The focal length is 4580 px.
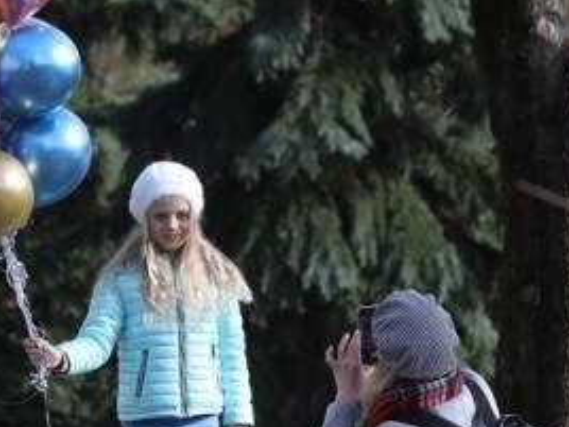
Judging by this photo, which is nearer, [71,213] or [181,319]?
[181,319]

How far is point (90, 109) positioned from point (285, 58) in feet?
12.4

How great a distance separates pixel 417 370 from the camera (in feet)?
39.9

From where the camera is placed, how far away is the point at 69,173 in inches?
676

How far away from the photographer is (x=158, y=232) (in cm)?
1631

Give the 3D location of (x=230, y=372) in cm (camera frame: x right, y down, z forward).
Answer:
(-20, 57, 1649)

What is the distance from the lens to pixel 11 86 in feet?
54.7

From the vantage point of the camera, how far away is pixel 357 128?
1127 inches

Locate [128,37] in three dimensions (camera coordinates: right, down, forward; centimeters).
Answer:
(-111, -125, 3251)

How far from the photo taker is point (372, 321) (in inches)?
491

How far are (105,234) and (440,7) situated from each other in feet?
9.66

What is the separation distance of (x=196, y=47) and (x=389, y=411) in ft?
63.3

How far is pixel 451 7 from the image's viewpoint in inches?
1139

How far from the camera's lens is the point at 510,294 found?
16.8 m

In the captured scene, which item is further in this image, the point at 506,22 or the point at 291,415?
the point at 291,415

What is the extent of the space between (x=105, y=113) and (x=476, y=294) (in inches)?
123

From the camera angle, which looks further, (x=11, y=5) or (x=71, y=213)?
(x=71, y=213)

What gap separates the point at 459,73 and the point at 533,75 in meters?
13.5

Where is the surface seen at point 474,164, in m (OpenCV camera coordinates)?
(1.23, -0.32, 29.62)

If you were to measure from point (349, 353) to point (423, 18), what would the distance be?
1615cm

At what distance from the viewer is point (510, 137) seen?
1659 cm
